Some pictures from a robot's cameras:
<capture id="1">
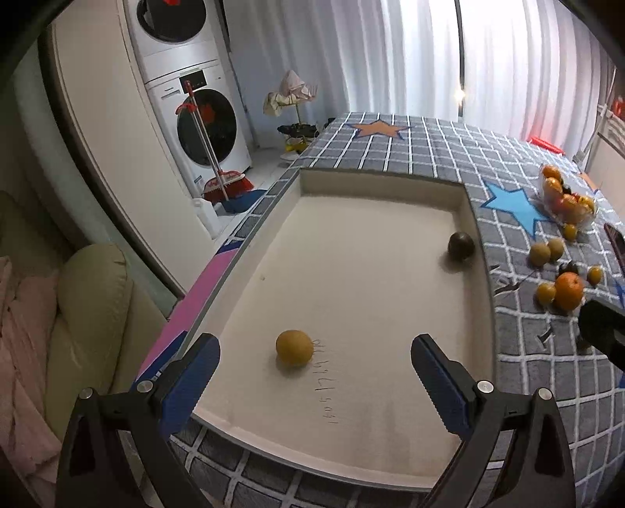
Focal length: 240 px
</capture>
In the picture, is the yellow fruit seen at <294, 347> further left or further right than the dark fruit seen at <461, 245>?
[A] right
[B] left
B
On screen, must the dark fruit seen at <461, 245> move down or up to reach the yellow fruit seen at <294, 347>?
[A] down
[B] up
A
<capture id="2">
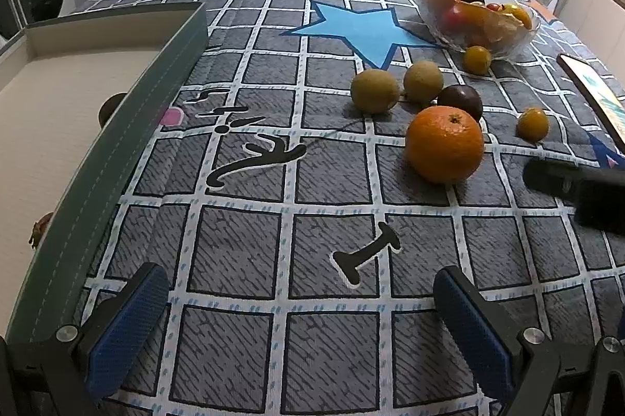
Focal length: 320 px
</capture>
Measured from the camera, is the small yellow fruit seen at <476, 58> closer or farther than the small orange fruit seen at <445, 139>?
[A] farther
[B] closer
A
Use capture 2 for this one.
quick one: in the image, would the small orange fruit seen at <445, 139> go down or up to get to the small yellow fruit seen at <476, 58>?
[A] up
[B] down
A
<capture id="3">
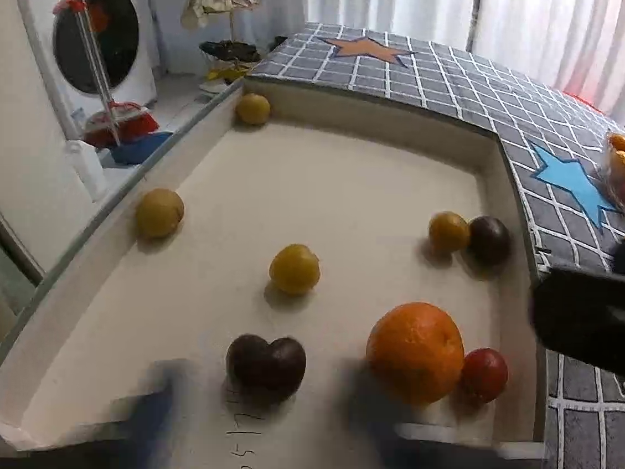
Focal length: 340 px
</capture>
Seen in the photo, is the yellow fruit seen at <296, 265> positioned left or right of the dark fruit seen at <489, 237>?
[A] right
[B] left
B
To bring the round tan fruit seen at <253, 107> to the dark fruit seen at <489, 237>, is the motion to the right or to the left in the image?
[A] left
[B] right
B
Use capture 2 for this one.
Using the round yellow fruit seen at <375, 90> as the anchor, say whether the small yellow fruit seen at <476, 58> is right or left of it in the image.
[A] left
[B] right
B
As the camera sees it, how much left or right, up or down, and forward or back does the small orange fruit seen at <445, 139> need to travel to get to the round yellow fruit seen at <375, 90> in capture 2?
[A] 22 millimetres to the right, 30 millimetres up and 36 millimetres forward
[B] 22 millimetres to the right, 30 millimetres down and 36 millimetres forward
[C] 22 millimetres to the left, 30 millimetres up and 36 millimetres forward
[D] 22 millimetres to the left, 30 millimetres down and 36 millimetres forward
C
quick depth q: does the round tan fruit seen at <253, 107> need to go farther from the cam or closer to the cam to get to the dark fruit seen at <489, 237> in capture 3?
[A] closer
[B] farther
A
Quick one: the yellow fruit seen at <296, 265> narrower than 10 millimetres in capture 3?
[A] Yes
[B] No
B
